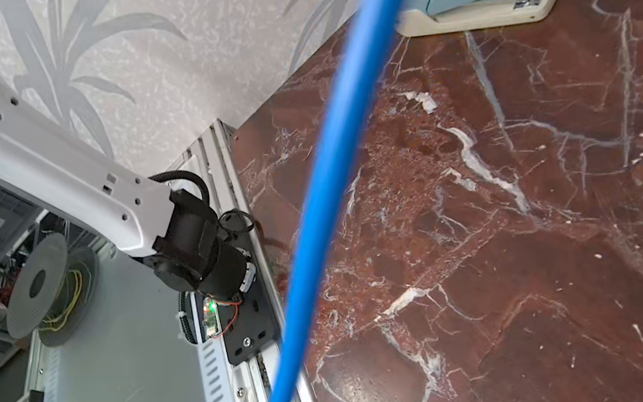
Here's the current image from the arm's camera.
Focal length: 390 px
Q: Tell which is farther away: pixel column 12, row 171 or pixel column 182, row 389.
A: pixel column 182, row 389
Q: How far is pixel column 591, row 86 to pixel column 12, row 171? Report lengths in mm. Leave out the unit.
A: 460
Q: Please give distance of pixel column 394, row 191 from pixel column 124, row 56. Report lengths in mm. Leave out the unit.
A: 448
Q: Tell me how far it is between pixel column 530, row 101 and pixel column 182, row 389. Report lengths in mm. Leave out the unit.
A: 457
